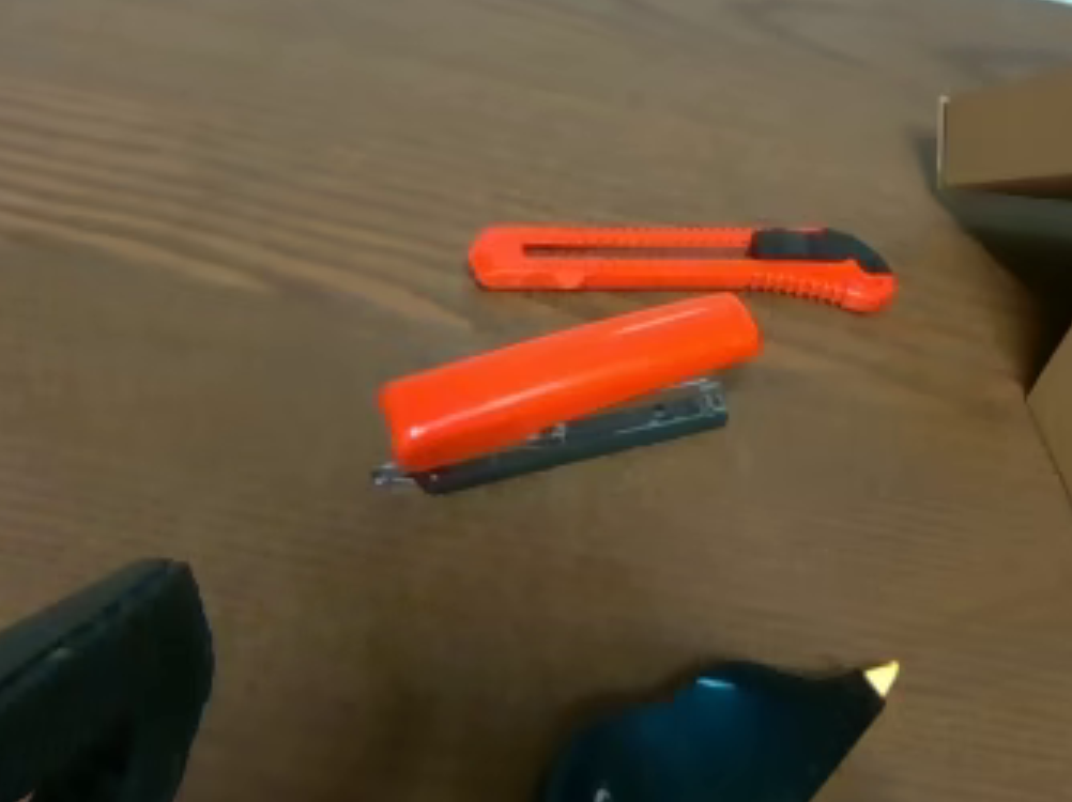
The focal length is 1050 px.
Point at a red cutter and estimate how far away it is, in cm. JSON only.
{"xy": [813, 264], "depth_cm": 36.3}
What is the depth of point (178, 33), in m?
0.403
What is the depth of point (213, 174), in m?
0.347
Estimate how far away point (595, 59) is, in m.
0.454
